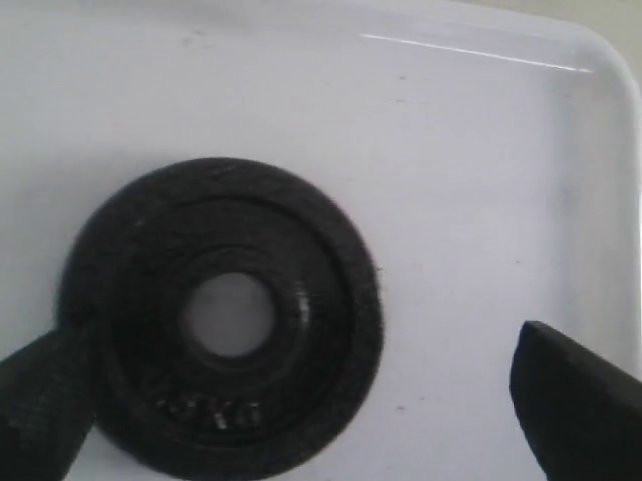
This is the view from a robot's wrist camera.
lateral and vertical end effector move to the white tray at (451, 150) (millimetres)	46 right, 34 up
tool tip to the black plate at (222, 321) along axis (millimetres)	24
side shift to align with the black plate (millimetres)	28 left
the white tray distance to camera (millimetres)	169
